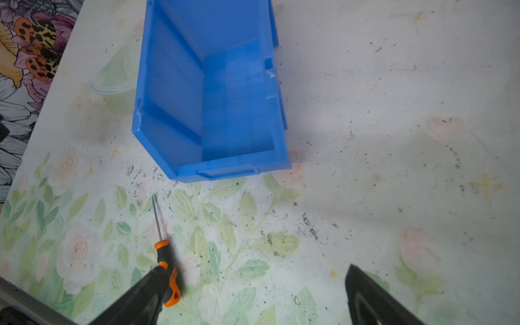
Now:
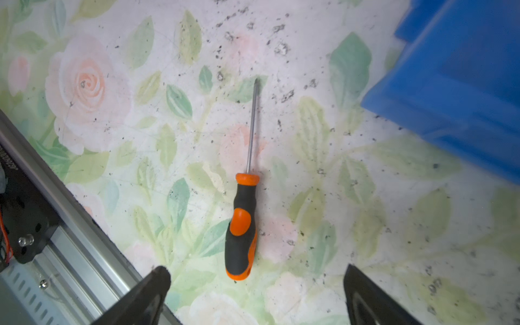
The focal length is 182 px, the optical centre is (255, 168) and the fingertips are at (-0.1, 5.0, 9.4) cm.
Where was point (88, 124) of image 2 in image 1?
[81, 271]
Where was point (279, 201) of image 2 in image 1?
[184, 246]
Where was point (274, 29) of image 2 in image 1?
[153, 171]
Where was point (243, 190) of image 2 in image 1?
[159, 251]
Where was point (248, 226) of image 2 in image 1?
[166, 268]
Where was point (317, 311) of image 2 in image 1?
[228, 299]
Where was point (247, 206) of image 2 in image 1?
[163, 258]
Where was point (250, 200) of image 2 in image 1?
[166, 254]
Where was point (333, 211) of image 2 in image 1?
[209, 234]
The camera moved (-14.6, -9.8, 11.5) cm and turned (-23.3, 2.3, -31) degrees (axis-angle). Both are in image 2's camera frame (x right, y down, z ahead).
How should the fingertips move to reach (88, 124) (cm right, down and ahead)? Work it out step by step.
Same point in image 1: (81, 271)
Lens distortion: small, but non-square pixels can throw off triangulation
Depth ~ 19.0 cm
Right of the camera ~ -17.5 cm
Down from the camera ~ -4.3 cm
Offset = (right, down, depth) - fingertips = (-17.5, -4.3, 19.0) - (-0.1, 5.0, 9.4) = (-17.4, -9.3, 9.6) cm
Between the fingers? no
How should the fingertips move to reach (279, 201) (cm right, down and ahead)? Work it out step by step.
Same point in image 1: (184, 246)
Lens distortion: small
With the camera's turn undone = (184, 246) rotated by (23.3, -2.3, 31) degrees = (169, 124)
Disparity in x = 169 - 279 = -110 px
Pixels from centre = 169 - 255 = -86 px
Depth = (focal length * move right - pixels from centre * move ahead) / disparity = (182 * (-14.6) - (-86) * 11.5) / (-110) = (-2657.2 - (-989)) / (-110) = -1668.2 / (-110) = 15.2 cm
Right of the camera ~ 1.9 cm
Down from the camera ~ 2.5 cm
Offset = (right, down, depth) - fingertips = (1.9, 2.5, 15.2) - (-0.1, 5.0, 9.4) = (2.0, -2.5, 5.8) cm
Between the fingers? no
